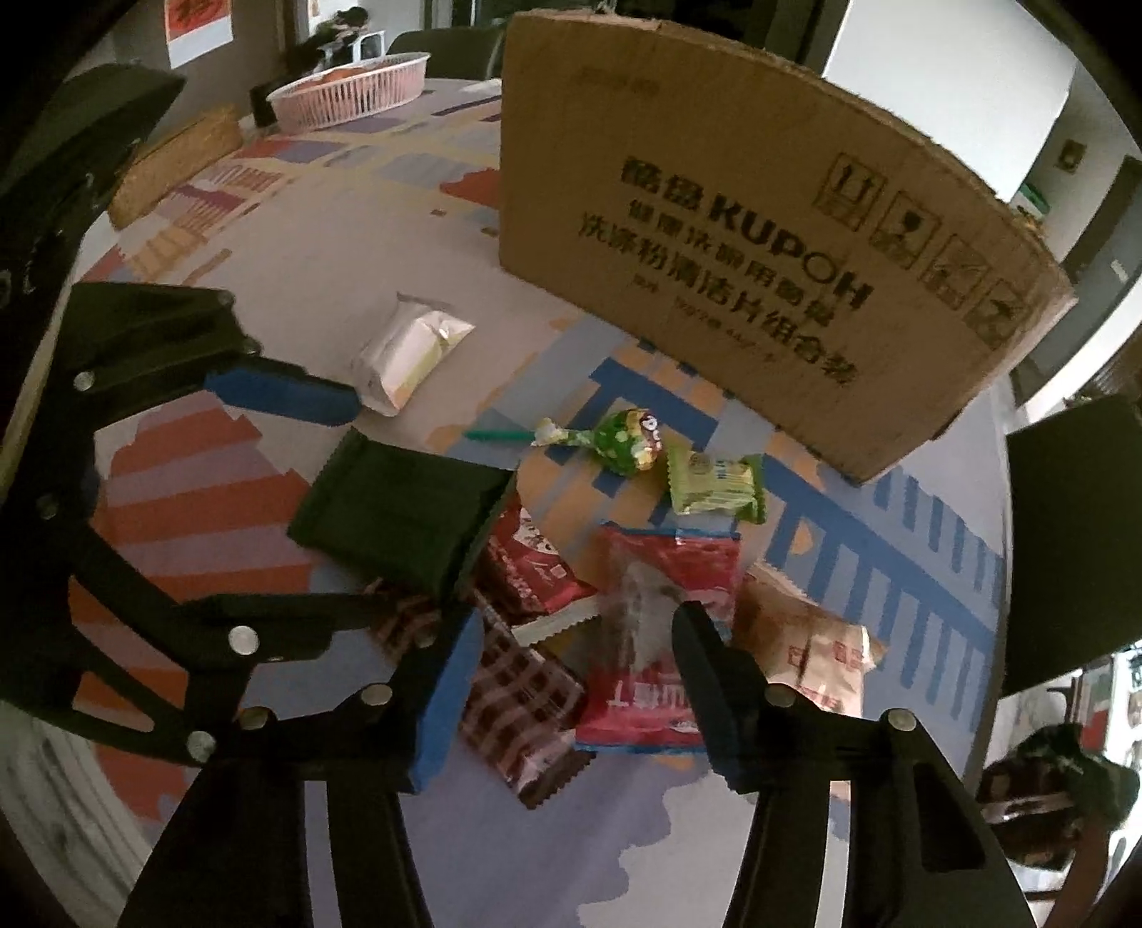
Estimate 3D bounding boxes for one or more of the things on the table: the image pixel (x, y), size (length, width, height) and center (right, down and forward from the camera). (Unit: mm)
green lollipop: [629, 442]; [46, 19, 23]; [11, -10, 171] mm

